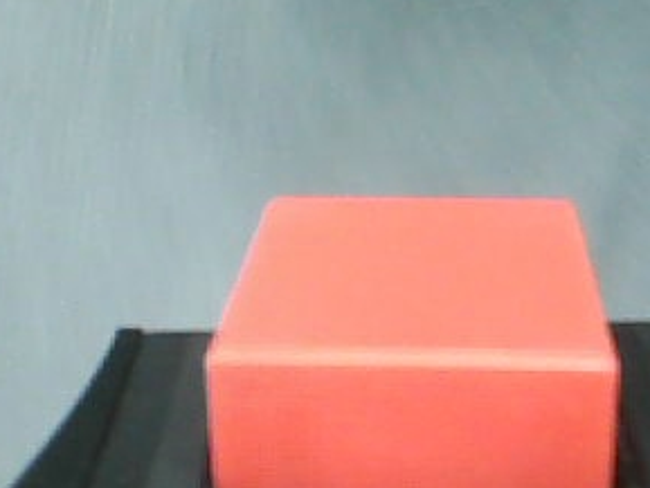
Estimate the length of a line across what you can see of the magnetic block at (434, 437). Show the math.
True span ~ 3.4 cm
Edges: (212, 437), (615, 437)
Span in the image = 615 - 212 = 403 px
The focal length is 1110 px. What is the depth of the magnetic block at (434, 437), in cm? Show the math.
Distance from the camera = focal length * true span / span in the image = 1110 * 3.4 / 403 = 9.4 cm
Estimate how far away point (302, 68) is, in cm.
21.3
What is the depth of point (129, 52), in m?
0.216
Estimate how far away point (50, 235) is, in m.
0.223
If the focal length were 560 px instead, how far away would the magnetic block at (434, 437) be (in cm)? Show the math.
Distance from the camera = focal length * true span / span in the image = 560 * 3.4 / 403 = 4.7 cm
